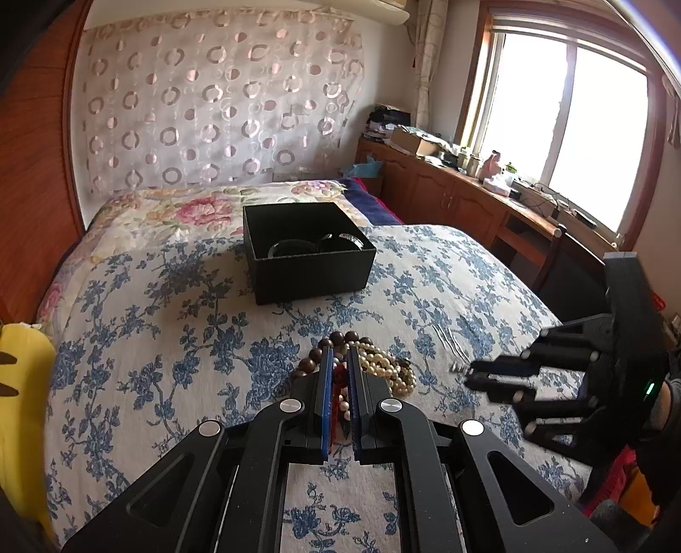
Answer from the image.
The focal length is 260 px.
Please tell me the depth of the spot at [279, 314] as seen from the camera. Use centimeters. approximately 25.9 cm
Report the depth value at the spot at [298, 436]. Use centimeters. approximately 6.9 cm
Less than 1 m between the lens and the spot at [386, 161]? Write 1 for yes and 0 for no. 0
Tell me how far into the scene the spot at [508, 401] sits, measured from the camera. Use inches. approximately 5.9 in
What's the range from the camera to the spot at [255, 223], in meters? approximately 0.323 m
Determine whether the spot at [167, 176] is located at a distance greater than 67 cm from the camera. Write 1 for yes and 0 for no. 1
